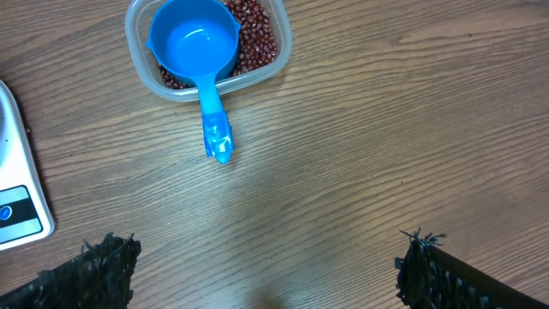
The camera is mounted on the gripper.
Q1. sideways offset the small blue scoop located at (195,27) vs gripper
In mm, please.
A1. left: 90 millimetres

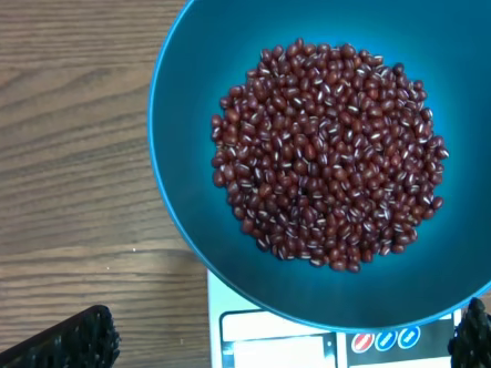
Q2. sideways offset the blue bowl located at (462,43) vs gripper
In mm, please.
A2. right: 86 millimetres

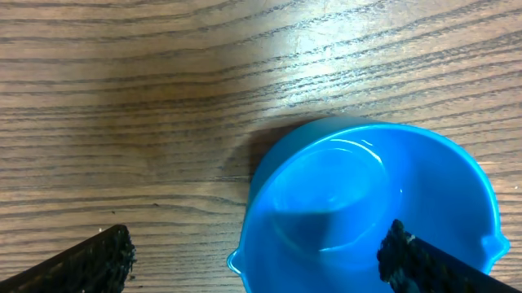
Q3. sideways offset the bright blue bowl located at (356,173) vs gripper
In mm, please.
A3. right: 46 millimetres

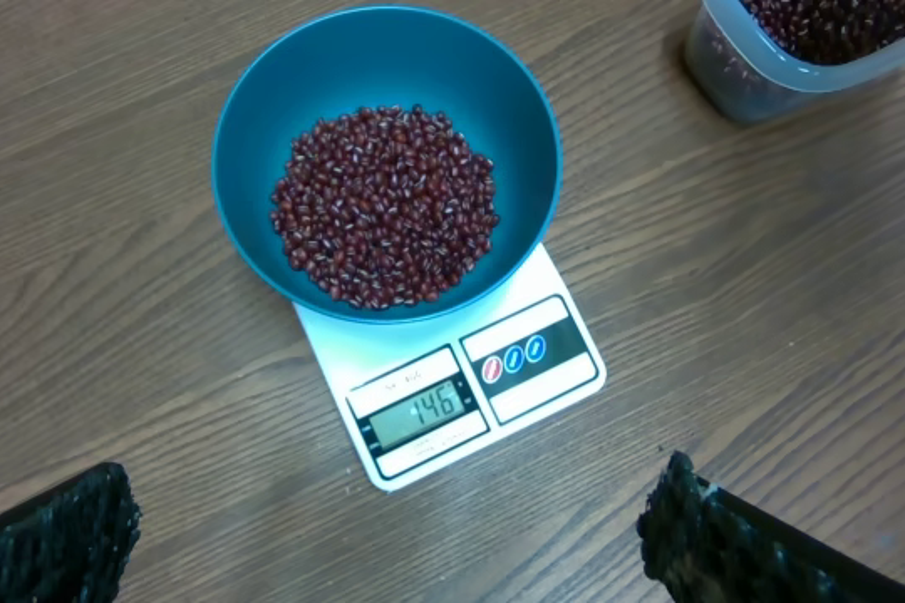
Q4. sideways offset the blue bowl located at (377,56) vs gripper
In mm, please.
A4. left: 13 millimetres

